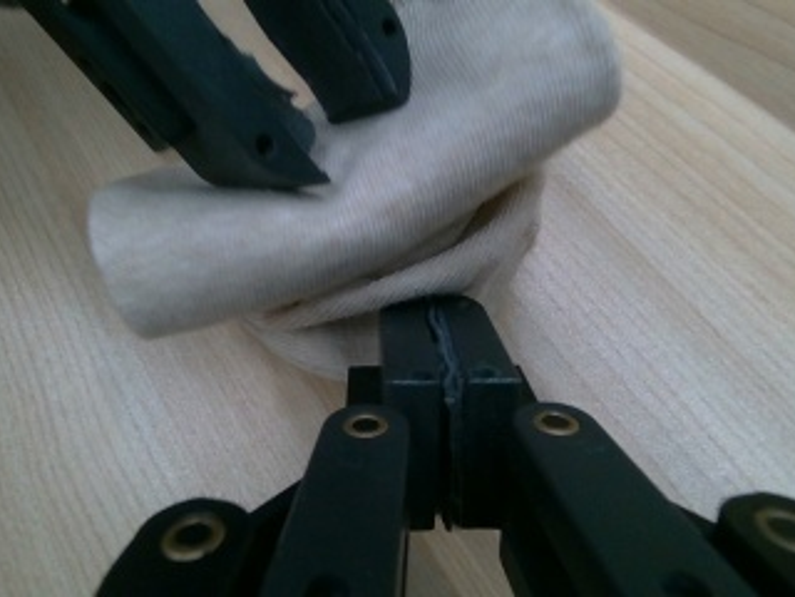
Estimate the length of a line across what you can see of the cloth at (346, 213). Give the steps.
Real size ≈ 7.8 cm
Edges: (157, 334), (612, 45)
Apparent size = sqrt((612 - 157)^2 + (334 - 45)^2) = 539 px
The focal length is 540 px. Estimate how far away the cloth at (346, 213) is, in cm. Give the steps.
Distance = focal length * real size / apparent size = 540 * 7.8 / 539 = 7.8 cm
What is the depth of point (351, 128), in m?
0.091
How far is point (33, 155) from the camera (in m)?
0.144
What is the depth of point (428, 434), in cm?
6.3
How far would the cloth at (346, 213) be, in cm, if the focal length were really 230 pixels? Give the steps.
Distance = focal length * real size / apparent size = 230 * 7.8 / 539 = 3.3 cm
